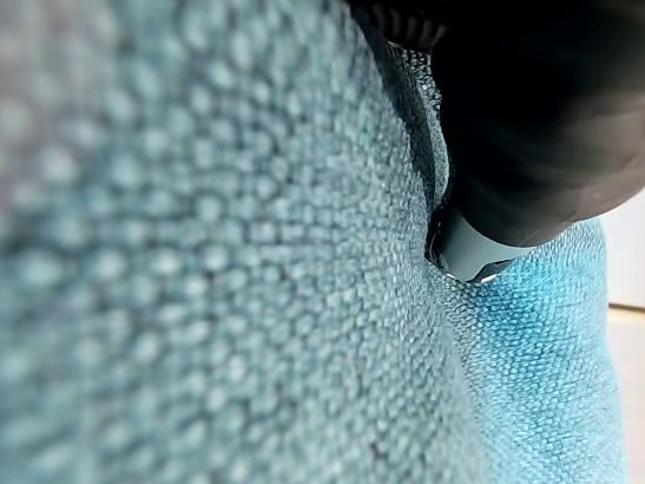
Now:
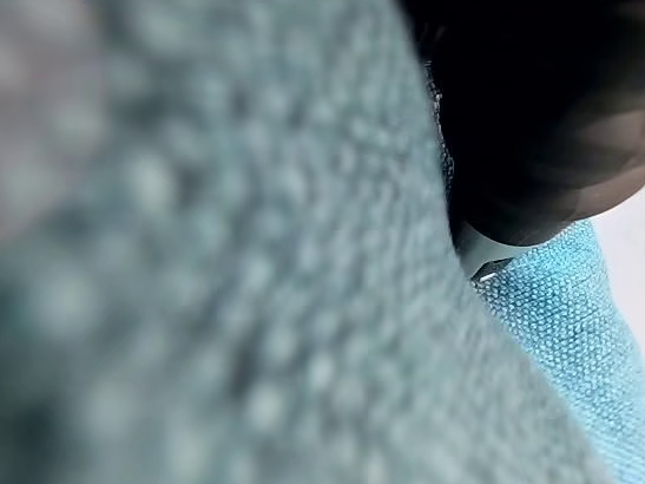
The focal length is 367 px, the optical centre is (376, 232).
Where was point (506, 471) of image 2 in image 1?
out of view
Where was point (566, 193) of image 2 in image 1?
on the gripper
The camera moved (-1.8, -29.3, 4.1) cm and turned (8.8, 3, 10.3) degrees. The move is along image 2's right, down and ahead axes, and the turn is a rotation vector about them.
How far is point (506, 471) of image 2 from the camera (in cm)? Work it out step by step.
In image 1: out of view, so can't triangulate
Estimated depth ~ 6.0 cm
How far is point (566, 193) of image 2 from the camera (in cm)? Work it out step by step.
In image 1: it moves with the camera, so can't triangulate
Estimated depth ~ 6.3 cm
